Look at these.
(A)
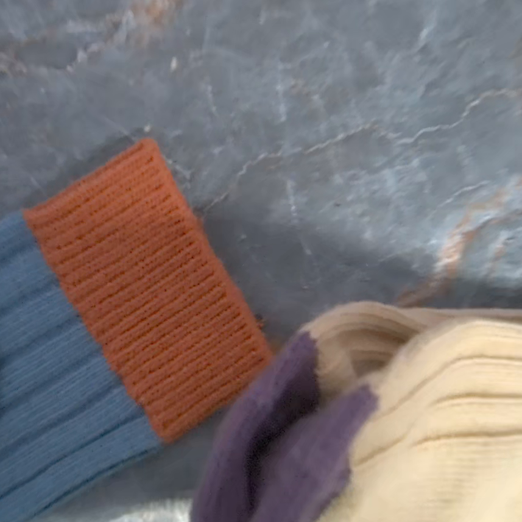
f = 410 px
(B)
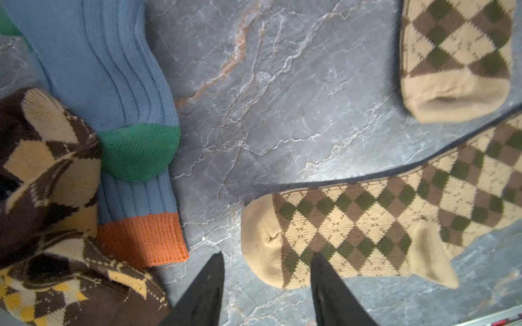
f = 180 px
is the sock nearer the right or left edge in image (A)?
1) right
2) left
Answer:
2
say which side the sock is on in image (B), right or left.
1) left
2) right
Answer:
2
